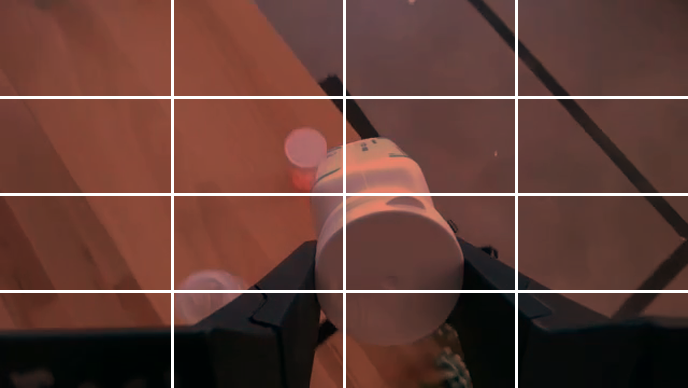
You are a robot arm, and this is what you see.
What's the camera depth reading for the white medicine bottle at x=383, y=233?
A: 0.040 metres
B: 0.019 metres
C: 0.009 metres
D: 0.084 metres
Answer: D: 0.084 metres
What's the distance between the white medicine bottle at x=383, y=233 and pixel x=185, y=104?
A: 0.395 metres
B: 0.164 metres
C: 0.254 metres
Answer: C: 0.254 metres
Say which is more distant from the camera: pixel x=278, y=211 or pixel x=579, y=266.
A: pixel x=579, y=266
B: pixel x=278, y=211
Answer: A: pixel x=579, y=266
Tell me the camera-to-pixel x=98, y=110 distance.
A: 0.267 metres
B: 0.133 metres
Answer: A: 0.267 metres
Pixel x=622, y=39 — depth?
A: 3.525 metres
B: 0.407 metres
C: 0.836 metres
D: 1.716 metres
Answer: D: 1.716 metres
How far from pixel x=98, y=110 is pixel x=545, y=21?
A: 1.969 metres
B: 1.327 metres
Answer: A: 1.969 metres
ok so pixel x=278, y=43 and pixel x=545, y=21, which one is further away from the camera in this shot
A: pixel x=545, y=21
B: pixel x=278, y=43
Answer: A: pixel x=545, y=21
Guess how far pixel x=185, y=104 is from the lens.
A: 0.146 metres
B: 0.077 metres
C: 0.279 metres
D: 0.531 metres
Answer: C: 0.279 metres
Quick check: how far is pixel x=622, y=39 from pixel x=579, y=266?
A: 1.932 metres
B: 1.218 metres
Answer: B: 1.218 metres
